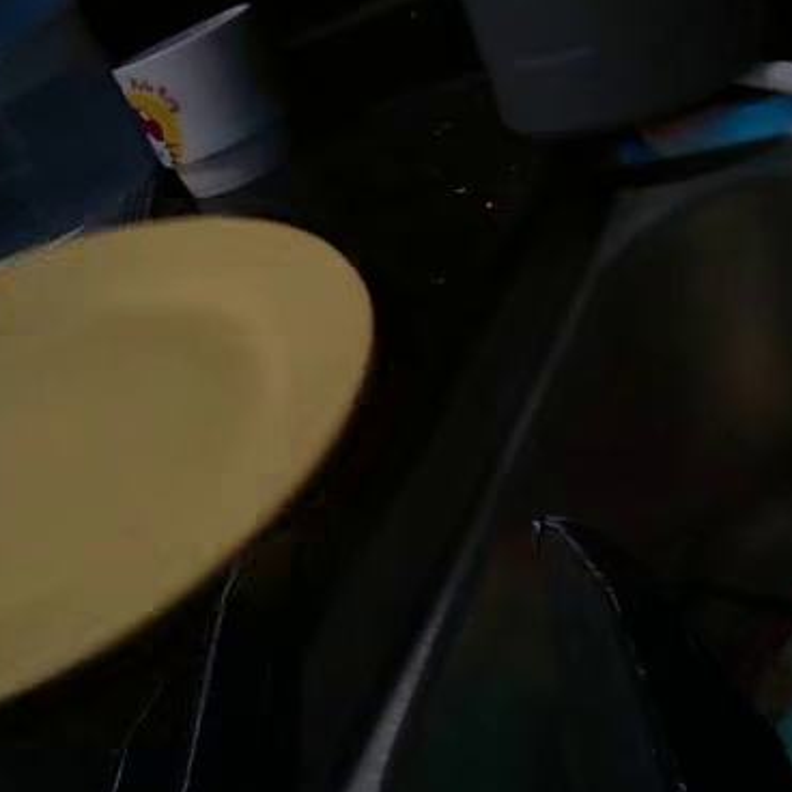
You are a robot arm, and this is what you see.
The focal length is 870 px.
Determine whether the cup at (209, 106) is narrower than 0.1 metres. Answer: Yes.
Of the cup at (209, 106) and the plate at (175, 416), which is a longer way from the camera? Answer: cup
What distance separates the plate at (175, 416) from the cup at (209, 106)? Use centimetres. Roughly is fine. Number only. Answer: 27
